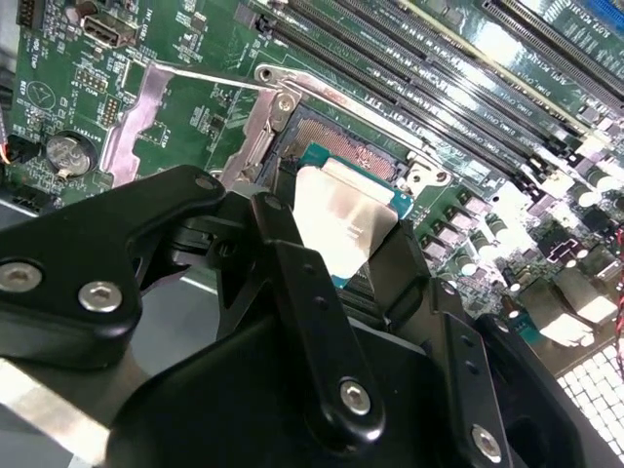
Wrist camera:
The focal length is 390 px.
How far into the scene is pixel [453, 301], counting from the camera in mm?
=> 116 mm
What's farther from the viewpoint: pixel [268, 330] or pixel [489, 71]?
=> Pixel [489, 71]
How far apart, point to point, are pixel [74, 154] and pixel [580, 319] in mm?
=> 267 mm
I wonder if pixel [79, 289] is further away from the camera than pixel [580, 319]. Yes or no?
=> No
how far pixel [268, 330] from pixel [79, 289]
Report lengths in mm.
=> 34 mm
